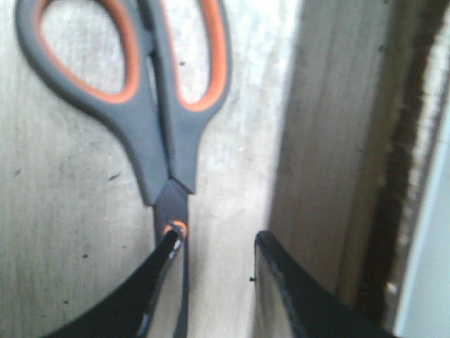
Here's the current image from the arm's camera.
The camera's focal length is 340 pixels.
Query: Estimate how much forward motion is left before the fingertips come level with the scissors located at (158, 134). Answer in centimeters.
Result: 5.2 centimeters.
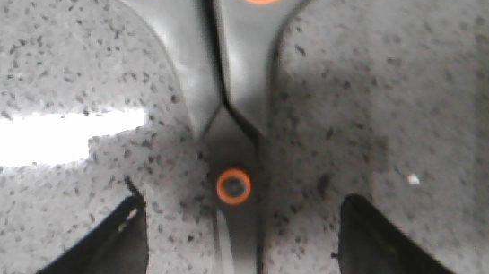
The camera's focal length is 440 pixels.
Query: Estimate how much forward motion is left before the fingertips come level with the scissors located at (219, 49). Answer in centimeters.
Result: 2.9 centimeters.
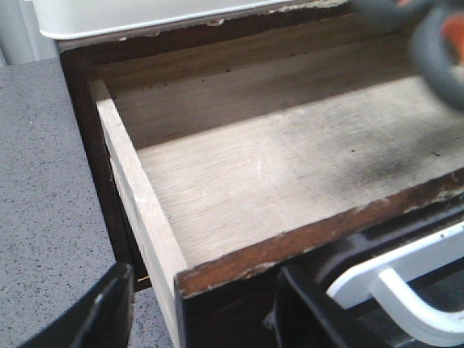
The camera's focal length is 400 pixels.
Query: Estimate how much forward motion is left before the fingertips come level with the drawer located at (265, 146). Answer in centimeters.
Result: 16.5 centimeters.
